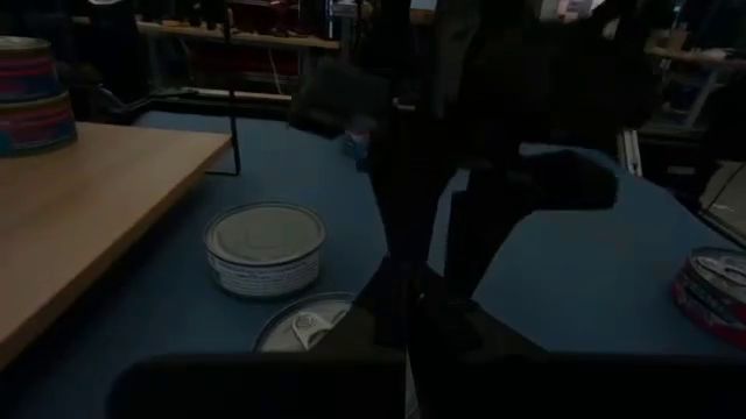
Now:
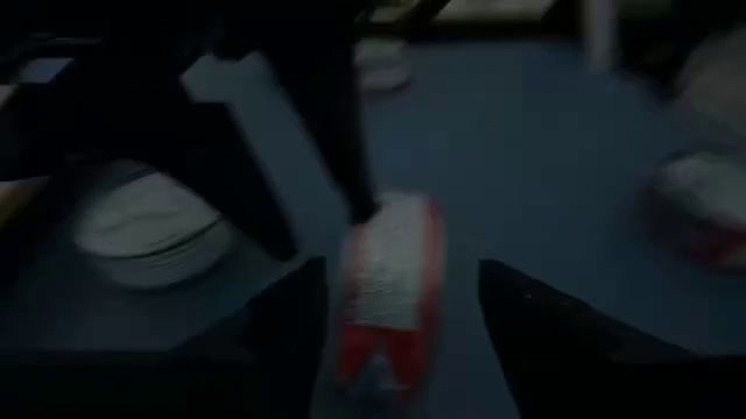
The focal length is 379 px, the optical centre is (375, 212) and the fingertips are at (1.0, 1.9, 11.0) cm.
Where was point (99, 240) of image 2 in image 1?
[221, 244]
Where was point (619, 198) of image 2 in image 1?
[655, 280]
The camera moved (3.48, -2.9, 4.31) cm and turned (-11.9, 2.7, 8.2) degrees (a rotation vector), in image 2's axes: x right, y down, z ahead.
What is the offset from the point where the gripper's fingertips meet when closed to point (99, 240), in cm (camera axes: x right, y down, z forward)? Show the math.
In image 1: (221, 244)
Lens distortion: small
With the camera's turn undone = (221, 244) rotated by (11.9, -2.7, -8.2) degrees = (201, 189)
Shift in x = 201 - 99 = 102 px
Pixels from centre = 201 - 375 = -174 px
Depth = (focal length × move right - pixels from centre × move ahead) / shift = (379 × 3.48 - (-174) × 4.31) / 102 = (1318.92 - (-749.94)) / 102 = 2068.86 / 102 = 20.3 cm
Right of the camera ≈ -15.0 cm
Down from the camera ≈ 1.5 cm
Offset = (right, down, depth) - fingertips = (-15.0, 1.5, 20.3) - (1.0, 1.9, 11.0) = (-16.0, -0.4, 9.3) cm
Is that point where the fingertips would close? no
